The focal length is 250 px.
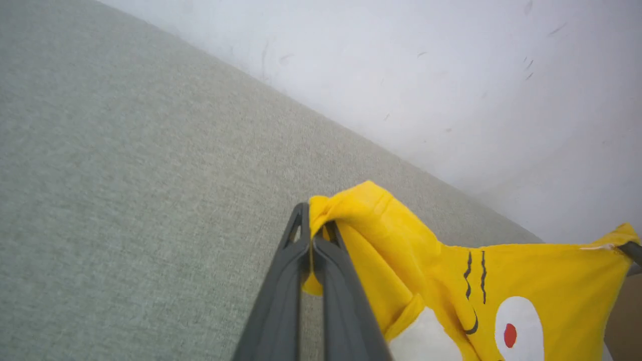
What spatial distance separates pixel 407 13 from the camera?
0.382 metres

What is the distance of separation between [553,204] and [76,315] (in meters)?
0.895

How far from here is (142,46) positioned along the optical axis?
28.2 centimetres

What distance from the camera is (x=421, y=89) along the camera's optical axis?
1.530ft

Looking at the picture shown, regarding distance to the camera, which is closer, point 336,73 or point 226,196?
point 226,196

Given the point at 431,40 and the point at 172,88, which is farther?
the point at 431,40

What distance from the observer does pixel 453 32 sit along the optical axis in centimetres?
39.1

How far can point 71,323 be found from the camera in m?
0.123

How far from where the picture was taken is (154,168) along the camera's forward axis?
192 millimetres

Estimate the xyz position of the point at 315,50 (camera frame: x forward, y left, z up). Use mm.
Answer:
(440, 7, 220)

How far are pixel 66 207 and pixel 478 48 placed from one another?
543mm

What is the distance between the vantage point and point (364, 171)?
0.336 m

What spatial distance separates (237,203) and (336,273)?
0.515 feet

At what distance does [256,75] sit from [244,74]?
5.57 inches

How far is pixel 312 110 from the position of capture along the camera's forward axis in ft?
1.277

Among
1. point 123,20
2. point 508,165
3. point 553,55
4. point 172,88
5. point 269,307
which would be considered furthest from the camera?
point 508,165

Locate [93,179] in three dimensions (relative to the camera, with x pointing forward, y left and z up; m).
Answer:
(0.167, 0.156, -0.004)

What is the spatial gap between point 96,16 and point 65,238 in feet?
0.951

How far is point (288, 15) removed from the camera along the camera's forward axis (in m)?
0.406

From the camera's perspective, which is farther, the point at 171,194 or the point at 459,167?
the point at 459,167

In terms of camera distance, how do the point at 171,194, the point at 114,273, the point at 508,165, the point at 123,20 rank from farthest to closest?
the point at 508,165, the point at 123,20, the point at 171,194, the point at 114,273

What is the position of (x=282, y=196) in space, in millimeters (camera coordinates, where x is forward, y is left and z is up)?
(234, 35, -21)

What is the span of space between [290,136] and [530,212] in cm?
72.3
